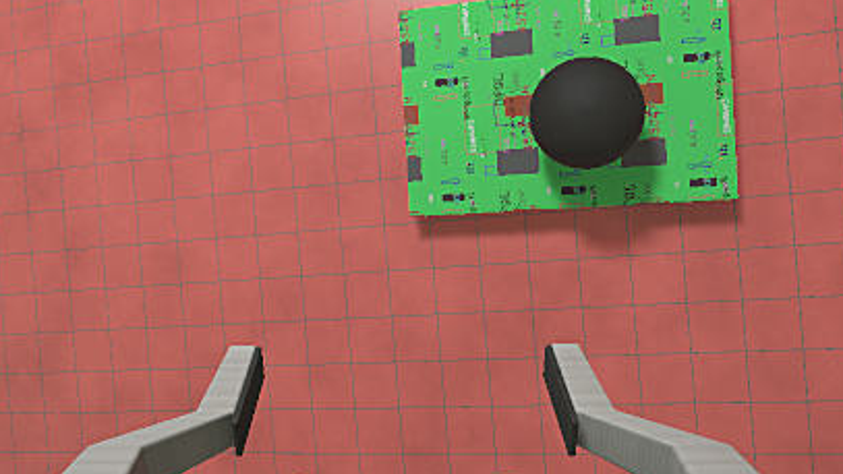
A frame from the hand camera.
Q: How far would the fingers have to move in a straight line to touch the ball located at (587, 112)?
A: My estimate: 24.9 cm.
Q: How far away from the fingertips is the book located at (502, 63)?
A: About 32.0 cm straight-line.
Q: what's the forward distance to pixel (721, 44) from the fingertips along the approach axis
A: Around 29.0 cm to go.
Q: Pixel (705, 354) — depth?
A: I'd say 44.8 cm.
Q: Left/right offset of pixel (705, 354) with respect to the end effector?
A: 20.2 cm to the right or so.
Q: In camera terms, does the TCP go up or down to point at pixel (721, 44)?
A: Up from the camera's view.
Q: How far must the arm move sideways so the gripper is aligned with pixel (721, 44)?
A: My estimate is 19.8 cm to the right.
